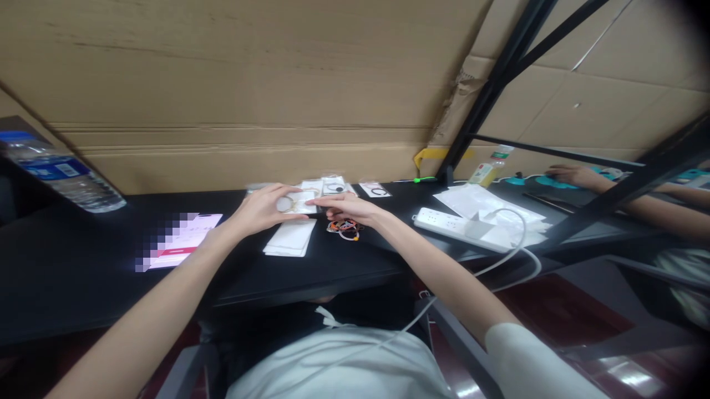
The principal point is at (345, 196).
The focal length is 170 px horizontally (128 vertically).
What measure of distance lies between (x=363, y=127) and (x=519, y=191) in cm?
67.2

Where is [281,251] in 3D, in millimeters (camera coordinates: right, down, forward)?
(-119, 136, 318)

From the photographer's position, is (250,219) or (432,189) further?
(432,189)

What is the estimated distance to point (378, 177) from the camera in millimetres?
607

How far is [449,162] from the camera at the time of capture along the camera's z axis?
0.61 m

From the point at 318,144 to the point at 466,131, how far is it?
46.2 centimetres

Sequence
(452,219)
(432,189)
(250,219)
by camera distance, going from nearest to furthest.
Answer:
(250,219), (452,219), (432,189)

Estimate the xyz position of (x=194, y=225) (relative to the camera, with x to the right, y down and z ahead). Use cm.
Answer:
(-33.0, 8.7, 37.2)

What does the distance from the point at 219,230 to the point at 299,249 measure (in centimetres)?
14.0

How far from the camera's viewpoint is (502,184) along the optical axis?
0.69 metres

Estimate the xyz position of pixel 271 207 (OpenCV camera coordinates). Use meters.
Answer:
(-0.133, 0.028, 0.305)

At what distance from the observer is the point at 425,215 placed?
413mm

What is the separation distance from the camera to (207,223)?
383 millimetres

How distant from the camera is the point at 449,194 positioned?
55.3 cm

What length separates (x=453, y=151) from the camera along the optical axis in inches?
22.85

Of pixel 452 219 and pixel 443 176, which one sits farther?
pixel 443 176

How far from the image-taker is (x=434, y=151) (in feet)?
1.89

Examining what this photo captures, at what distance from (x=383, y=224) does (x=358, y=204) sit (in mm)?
66

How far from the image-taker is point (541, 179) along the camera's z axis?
67.0cm

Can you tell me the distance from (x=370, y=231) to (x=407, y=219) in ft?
0.42

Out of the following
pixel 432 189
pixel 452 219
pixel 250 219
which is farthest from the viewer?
pixel 432 189

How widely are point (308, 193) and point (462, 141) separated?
1.765 feet
